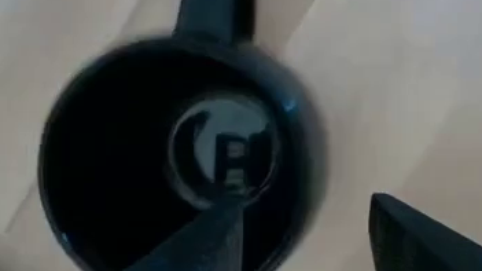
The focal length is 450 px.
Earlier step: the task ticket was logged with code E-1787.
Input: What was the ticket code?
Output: E-1787
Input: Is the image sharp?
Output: No, the image is blurry and soft.
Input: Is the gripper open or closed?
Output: The gripper is open, with a clear gap between its fingers.
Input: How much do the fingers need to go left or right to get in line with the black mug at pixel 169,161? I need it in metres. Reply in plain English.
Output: Roughly 0.057 metres left.
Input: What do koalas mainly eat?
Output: Eucalyptus leaves
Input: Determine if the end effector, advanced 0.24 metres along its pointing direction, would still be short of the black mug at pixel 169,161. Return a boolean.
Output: False
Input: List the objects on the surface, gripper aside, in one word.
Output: Mug
